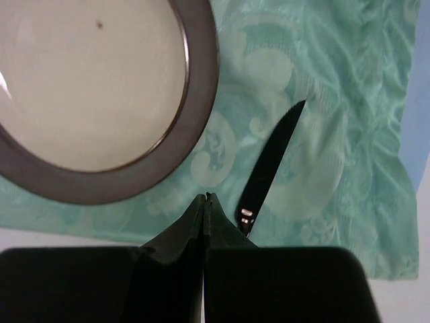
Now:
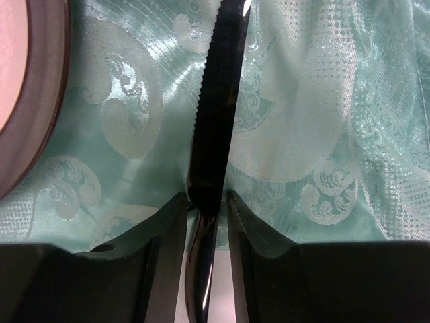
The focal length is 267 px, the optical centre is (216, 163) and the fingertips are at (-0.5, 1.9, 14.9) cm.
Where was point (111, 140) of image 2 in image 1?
[194, 172]
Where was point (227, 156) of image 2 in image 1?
[264, 198]
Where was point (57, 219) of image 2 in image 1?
[147, 215]
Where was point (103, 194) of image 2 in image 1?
[175, 204]
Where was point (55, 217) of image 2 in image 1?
[146, 213]
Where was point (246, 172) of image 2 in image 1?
[272, 210]
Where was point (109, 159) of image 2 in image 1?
[189, 182]
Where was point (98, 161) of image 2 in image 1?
[182, 183]
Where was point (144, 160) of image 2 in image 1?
[212, 187]
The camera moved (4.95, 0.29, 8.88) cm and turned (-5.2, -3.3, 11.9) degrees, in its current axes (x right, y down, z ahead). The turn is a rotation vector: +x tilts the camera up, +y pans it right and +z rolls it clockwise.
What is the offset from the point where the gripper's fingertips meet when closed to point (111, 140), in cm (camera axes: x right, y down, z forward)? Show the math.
Match in image 1: (194, 172)
Lens distortion: small
With the camera's turn undone = (194, 172) rotated by (5.2, 3.3, -11.9) degrees = (209, 151)
Shift in x = 209 - 111 = 98 px
Pixels from centre = 209 - 216 = -7 px
Depth = (focal length * move right - pixels from centre * move ahead) / shift = (267 * 4.95 - (-7) * 8.88) / 98 = (1321.65 - (-62.16)) / 98 = 1383.81 / 98 = 14.1 cm
Right of the camera = (x - centre x) * depth / focal length = (111 - 216) * 14.1 / 267 = -5.5 cm
Down from the camera = (y - centre y) * depth / focal length = (140 - 163) * 14.1 / 267 = -1.2 cm
Offset = (right, down, depth) - fingertips = (-5.5, -1.2, 14.1) - (-0.5, 1.9, 14.9) = (-5.0, -3.1, -0.8) cm
Between the fingers? no
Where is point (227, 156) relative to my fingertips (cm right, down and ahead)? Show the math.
Match in image 1: (264, 198)
Lens distortion: small
With the camera's turn undone = (264, 198) rotated by (5.2, 3.3, -11.9) degrees = (283, 162)
Shift in x = 283 - 227 = 56 px
Pixels from centre = 283 - 216 = 67 px
Depth = (focal length * move right - pixels from centre * move ahead) / shift = (267 * 4.95 - 67 * 8.88) / 56 = (1321.65 - 594.96) / 56 = 726.69 / 56 = 13.0 cm
Right of the camera = (x - centre x) * depth / focal length = (227 - 216) * 13.0 / 267 = 0.5 cm
Down from the camera = (y - centre y) * depth / focal length = (156 - 163) * 13.0 / 267 = -0.3 cm
Offset = (right, down, depth) - fingertips = (0.5, -0.3, 13.0) - (-0.5, 1.9, 14.9) = (1.0, -2.2, -1.9) cm
Between the fingers? no
